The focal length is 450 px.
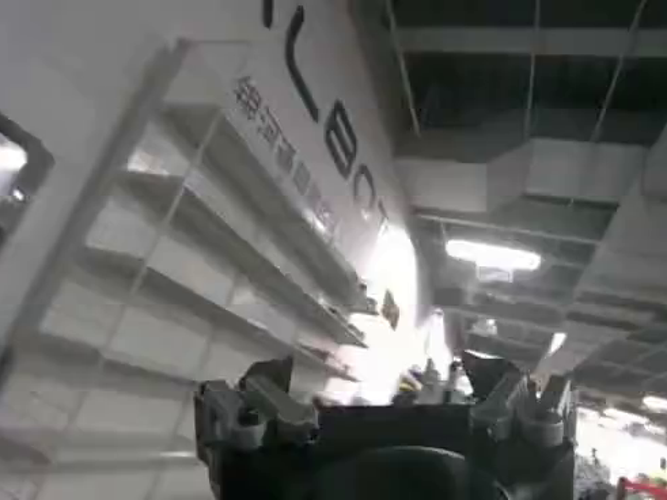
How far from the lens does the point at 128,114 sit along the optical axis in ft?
5.98

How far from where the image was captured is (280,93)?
2792mm

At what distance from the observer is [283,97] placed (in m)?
2.83

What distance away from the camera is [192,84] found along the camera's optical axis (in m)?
1.91

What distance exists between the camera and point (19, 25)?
1429 mm

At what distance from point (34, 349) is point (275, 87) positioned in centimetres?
189.5

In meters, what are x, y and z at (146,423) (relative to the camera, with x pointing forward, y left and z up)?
(2.203, 0.902, -0.836)

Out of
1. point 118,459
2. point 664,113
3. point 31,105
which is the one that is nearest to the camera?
point 31,105

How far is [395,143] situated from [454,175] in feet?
2.57

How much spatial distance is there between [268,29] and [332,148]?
113.6 centimetres

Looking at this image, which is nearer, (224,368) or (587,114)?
(224,368)

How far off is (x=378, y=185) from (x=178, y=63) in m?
2.95

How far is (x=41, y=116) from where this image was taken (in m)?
1.52

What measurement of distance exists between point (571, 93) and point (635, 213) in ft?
4.96

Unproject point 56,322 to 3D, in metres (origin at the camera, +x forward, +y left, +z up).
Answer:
(1.559, 0.930, -0.245)

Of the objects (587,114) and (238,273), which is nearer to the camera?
(238,273)

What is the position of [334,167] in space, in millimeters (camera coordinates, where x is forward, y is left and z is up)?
(3660, -18, 661)

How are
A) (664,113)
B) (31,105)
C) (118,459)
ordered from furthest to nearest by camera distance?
(664,113) > (118,459) > (31,105)

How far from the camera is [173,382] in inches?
91.53

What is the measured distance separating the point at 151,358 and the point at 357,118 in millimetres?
2637

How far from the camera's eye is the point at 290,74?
2.86 m

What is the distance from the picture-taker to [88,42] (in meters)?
1.64
